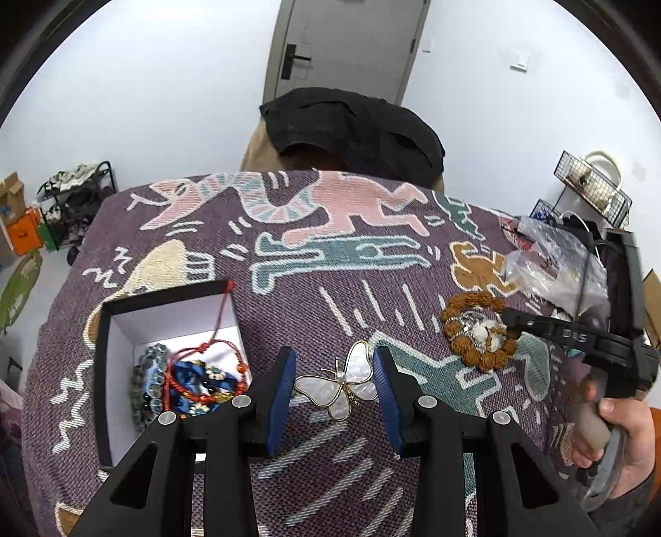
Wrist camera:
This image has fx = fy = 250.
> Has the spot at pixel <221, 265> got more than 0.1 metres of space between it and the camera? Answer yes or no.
Yes
